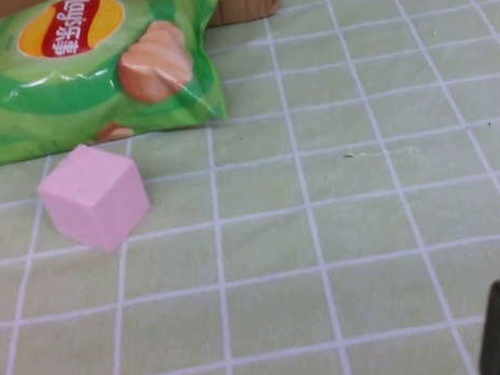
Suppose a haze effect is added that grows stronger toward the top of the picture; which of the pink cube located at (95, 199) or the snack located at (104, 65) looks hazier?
The snack.
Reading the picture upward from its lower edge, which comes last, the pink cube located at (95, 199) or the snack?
The snack.
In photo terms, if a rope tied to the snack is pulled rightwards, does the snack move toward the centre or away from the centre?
Toward the centre.
